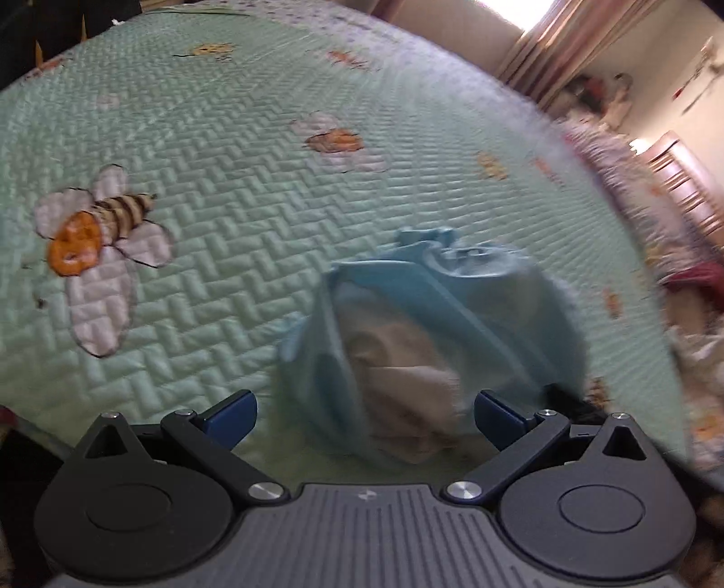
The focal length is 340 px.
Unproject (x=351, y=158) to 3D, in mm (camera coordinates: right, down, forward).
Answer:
(-18, -196, 399)

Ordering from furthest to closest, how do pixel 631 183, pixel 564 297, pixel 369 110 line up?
1. pixel 631 183
2. pixel 369 110
3. pixel 564 297

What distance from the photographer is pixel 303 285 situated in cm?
27.6

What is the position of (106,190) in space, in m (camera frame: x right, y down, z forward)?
(-0.243, -0.114, 0.232)

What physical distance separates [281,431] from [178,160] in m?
0.284

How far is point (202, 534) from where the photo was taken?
0.045m

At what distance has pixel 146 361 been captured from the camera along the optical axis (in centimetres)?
19.0

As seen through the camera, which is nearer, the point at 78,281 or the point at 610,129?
the point at 78,281

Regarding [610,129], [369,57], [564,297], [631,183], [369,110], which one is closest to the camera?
[564,297]

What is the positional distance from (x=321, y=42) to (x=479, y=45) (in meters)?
1.899

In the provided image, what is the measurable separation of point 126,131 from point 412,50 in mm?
1089

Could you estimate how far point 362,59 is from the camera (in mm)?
656

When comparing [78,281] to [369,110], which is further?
[369,110]

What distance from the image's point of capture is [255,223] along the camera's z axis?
0.938ft

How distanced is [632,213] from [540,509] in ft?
4.446

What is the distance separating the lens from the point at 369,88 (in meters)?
0.556

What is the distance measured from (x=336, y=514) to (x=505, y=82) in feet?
8.937

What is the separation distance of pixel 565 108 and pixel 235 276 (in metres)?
2.588

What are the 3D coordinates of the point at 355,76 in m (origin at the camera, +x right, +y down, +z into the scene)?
(-0.020, -0.485, 0.571)

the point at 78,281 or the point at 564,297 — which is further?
the point at 564,297

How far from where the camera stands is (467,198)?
1.536ft

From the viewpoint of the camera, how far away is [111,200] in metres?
0.231

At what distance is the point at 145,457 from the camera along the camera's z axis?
6.4cm
